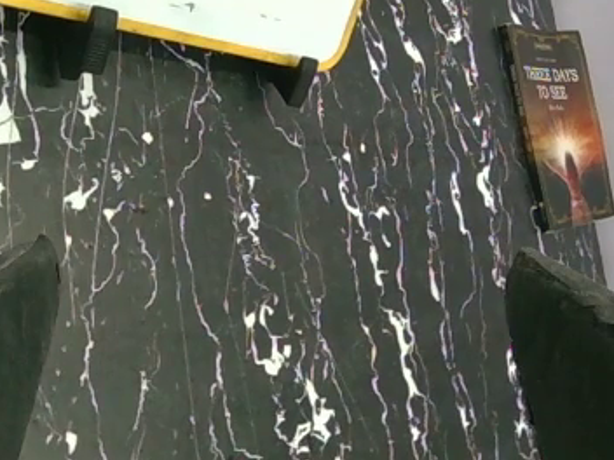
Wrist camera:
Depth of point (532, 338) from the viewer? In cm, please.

13 cm

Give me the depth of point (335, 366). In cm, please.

48 cm

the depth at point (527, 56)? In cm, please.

75 cm

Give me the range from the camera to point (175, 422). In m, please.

0.38 m

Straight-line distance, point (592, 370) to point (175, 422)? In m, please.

0.30 m

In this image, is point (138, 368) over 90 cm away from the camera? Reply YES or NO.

NO

